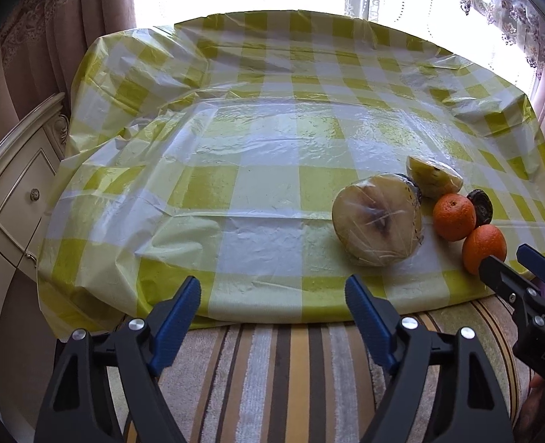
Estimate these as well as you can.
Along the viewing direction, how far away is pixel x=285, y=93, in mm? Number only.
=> 334
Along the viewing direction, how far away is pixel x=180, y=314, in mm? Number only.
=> 85
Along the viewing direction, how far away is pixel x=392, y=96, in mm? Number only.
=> 361
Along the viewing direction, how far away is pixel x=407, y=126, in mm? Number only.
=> 274
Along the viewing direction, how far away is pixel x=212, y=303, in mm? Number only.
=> 130
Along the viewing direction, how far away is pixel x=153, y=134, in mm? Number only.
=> 251
